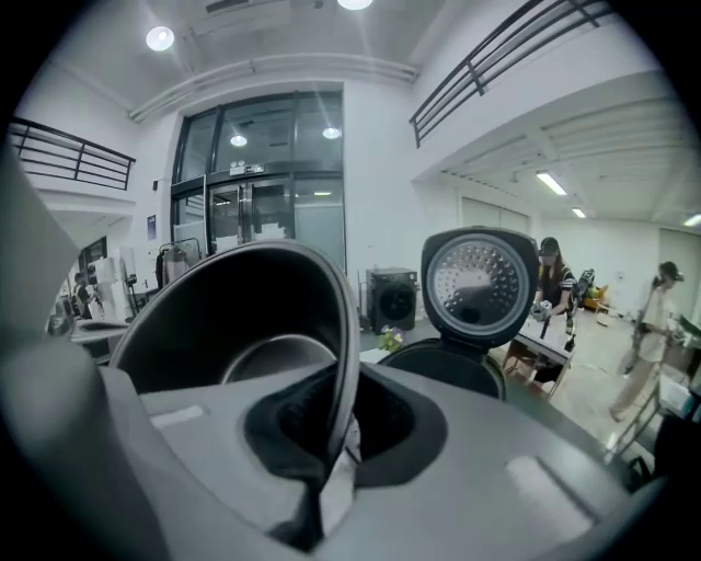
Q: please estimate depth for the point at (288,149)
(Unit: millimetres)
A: It's 2425 millimetres away.
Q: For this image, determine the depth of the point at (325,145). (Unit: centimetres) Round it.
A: Somewhere near 254 centimetres.
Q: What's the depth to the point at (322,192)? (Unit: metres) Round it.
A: Depth: 2.75 metres.
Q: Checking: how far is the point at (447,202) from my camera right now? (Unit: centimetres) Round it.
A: It's about 282 centimetres away.
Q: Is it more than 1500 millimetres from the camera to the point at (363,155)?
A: Yep
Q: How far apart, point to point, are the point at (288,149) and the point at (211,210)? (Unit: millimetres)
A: Somewhere around 1817 millimetres.
